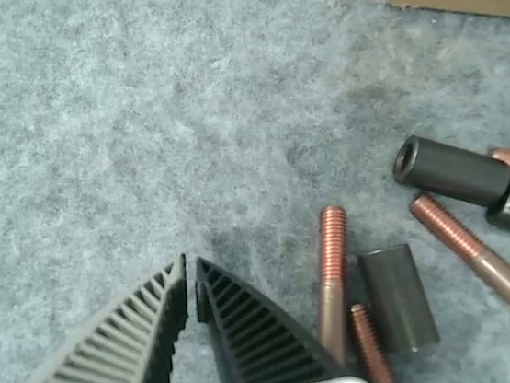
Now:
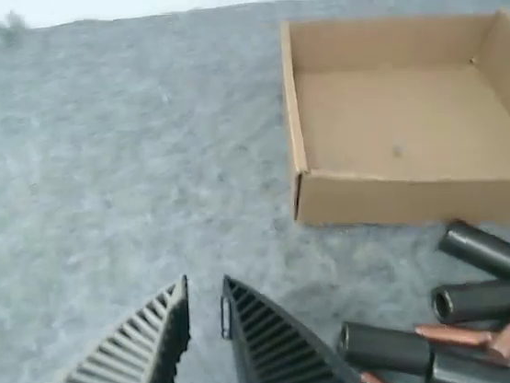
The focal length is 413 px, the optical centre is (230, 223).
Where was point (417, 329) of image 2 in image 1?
[496, 154]
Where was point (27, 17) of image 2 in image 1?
out of view
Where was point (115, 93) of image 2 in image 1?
out of view
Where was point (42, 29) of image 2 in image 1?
out of view
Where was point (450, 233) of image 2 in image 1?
out of view
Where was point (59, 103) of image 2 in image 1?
out of view
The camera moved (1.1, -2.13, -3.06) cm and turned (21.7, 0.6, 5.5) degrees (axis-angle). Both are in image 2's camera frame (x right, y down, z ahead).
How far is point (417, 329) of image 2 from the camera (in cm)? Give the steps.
Same point in image 1: (496, 154)
Lens distortion: small
Without the rotation = (496, 154) rotated by (-21.7, -0.6, -5.5) degrees = (489, 287)
Disparity in x = 489 - 417 = 72 px
Pixels from centre = 489 - 230 = 259 px
Depth = (focal length × move right - pixels from centre × move ahead) / disparity = (413 × 1.1 - 259 × (-3.06)) / 72 = (454.3 - (-792.54)) / 72 = 1246.84 / 72 = 17.3 cm
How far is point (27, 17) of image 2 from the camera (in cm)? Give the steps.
Same point in image 1: out of view, so can't triangulate
Estimated depth ≈ 31.1 cm
